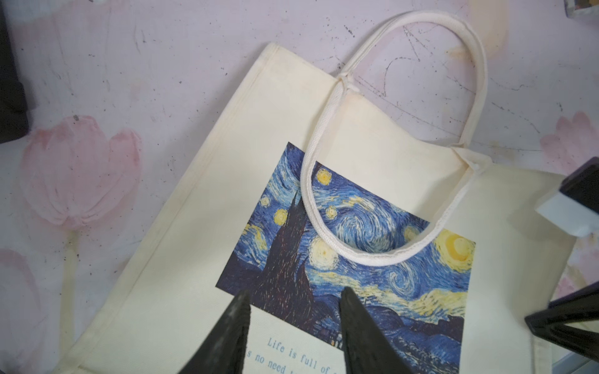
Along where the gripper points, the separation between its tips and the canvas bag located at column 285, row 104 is 18.9 cm.
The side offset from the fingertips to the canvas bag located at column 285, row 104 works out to 1.1 cm to the left.
